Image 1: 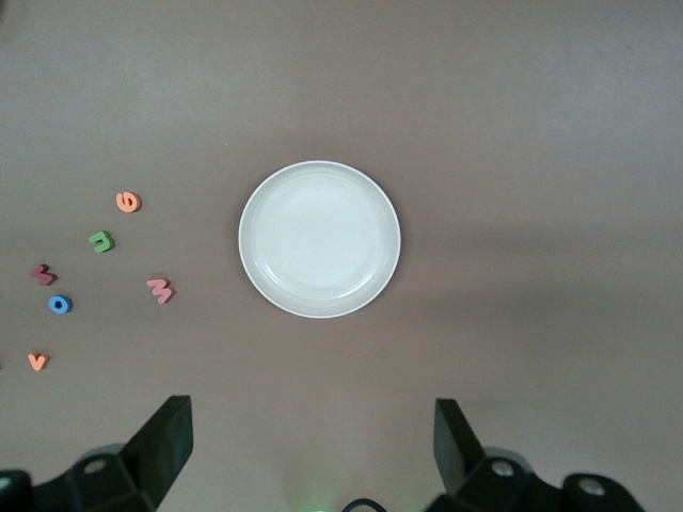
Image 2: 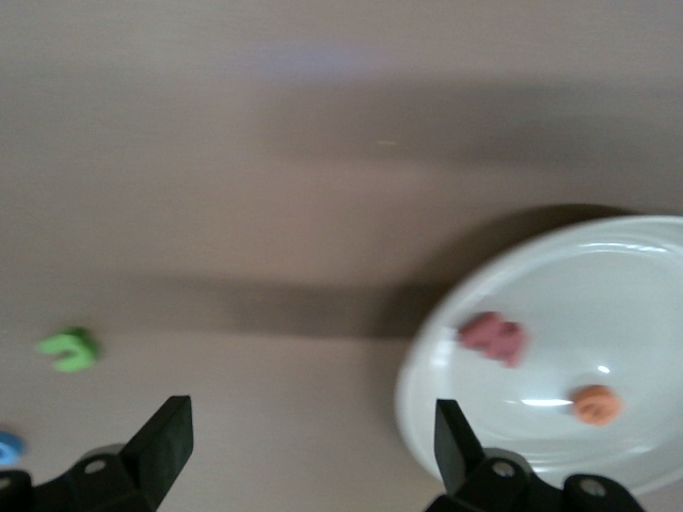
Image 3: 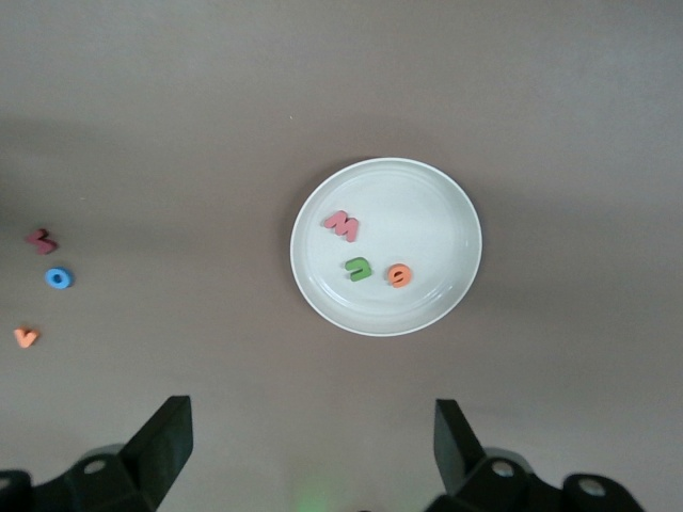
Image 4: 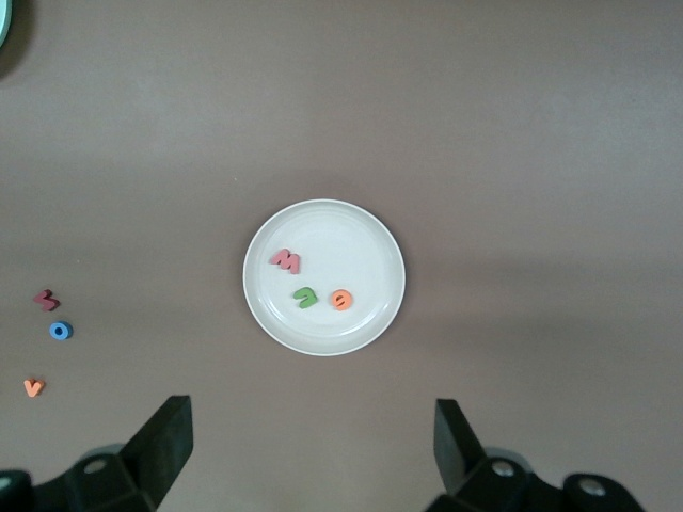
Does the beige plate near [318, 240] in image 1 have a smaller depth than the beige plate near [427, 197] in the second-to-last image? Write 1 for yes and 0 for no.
0

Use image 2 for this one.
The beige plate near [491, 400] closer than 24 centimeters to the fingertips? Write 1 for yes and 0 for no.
1

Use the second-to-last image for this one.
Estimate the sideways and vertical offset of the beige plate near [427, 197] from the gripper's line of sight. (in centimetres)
right by 9.9 centimeters; up by 9.0 centimeters

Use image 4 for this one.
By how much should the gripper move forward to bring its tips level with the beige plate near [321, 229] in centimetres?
35.8 centimeters

